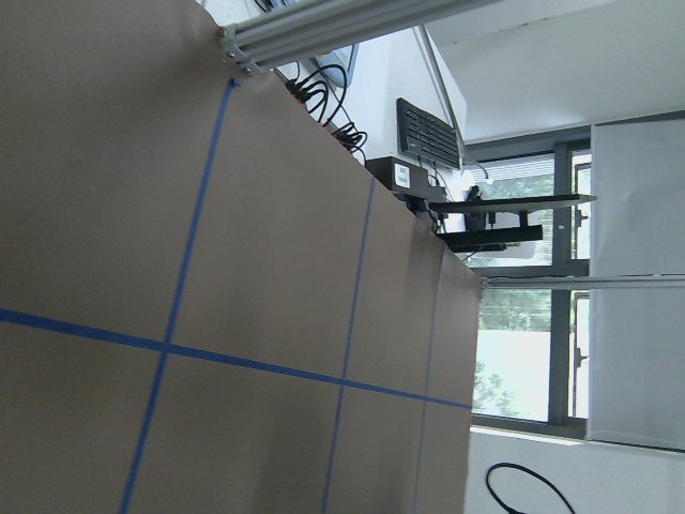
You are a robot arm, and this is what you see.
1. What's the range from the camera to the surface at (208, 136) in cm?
57.6 centimeters.
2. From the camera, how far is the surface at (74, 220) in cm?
44.8 centimeters.
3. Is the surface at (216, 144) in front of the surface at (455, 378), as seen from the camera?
Yes.
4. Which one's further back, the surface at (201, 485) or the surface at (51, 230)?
The surface at (201, 485).
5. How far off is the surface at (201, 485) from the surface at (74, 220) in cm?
30.8 centimeters.
